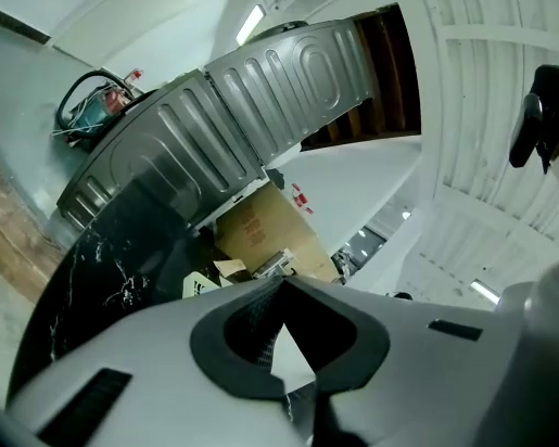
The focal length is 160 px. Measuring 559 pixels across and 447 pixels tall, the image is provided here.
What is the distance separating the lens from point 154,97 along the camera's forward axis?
39.4 cm

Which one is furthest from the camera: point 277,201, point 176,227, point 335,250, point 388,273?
point 388,273

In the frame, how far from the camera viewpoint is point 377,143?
1789mm

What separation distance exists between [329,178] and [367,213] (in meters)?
0.697

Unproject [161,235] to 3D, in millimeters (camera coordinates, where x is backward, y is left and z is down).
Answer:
(-291, 236, 31)

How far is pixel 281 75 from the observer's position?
0.526 meters

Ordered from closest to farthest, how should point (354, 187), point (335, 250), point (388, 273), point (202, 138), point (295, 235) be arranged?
point (202, 138)
point (295, 235)
point (335, 250)
point (354, 187)
point (388, 273)

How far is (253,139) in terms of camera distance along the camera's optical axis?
63.6cm

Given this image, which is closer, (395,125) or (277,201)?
(277,201)

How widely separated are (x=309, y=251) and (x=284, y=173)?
1851 mm

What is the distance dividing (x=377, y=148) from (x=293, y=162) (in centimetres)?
124.8

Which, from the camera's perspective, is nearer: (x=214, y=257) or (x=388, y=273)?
(x=214, y=257)

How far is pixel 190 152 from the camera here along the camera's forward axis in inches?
22.04

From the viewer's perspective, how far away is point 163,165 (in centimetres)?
53.8

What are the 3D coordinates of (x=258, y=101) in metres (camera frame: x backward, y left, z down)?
(-0.556, 0.087, -0.496)

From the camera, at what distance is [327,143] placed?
195.4 cm

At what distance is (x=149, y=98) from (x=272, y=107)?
1.616 ft

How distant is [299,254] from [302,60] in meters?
0.882

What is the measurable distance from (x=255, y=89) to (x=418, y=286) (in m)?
5.666

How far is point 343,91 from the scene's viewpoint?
0.675 meters

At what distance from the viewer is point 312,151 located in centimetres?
243.0

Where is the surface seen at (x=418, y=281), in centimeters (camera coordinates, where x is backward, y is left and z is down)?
(-359.0, -368.8, 168.5)
